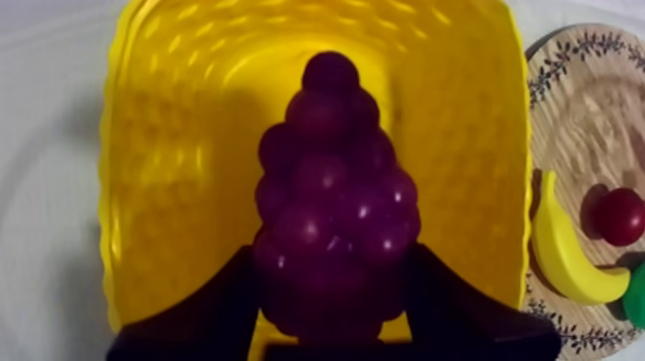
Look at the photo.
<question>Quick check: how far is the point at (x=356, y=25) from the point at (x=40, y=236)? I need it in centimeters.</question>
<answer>Roughly 30.4 centimeters</answer>
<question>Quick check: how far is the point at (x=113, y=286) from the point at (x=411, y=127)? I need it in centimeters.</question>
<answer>Roughly 20.6 centimeters</answer>
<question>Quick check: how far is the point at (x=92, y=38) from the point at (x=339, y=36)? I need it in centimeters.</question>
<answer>Roughly 20.1 centimeters</answer>
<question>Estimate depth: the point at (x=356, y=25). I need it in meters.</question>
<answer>Roughly 0.235 meters</answer>
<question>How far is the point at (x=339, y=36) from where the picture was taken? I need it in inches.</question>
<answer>Roughly 9.8 inches</answer>
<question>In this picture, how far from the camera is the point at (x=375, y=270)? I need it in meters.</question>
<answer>Roughly 0.118 meters</answer>
